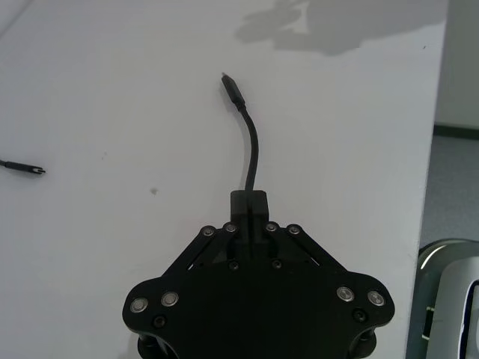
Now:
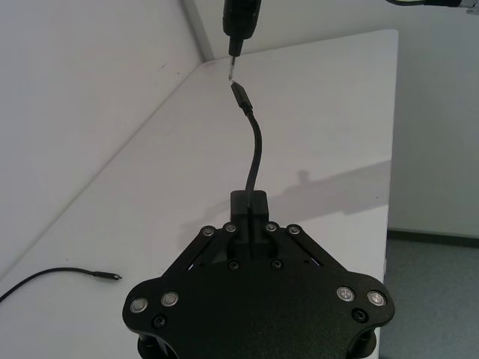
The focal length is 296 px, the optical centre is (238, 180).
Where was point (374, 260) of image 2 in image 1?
[416, 130]
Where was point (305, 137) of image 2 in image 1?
out of view
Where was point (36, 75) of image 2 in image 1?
out of view
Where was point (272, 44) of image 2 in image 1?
out of view
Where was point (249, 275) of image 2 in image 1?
on the gripper
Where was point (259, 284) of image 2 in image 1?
on the gripper
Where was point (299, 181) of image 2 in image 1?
[305, 23]
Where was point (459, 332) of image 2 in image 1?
[424, 215]
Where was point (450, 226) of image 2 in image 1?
[439, 115]
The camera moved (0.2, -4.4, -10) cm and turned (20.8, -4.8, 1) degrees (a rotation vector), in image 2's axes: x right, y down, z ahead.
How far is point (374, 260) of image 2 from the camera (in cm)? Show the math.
Same point in image 1: (416, 130)
Lens distortion: small
With the camera's turn undone = (416, 130) rotated by (-20.8, 4.8, -1) degrees = (452, 235)
Disparity in x = 452 - 374 = 78 px
Pixels from centre = 452 - 238 = 214 px
Depth = (focal length · move right - pixels from centre · move ahead) / disparity = (296 · 0.2 - 214 · (-10)) / 78 = (59.2 - (-2140)) / 78 = 2199.2 / 78 = 28.2 cm
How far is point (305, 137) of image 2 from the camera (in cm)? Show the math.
Same point in image 1: out of view, so can't triangulate
Estimated depth ≈ 47.4 cm
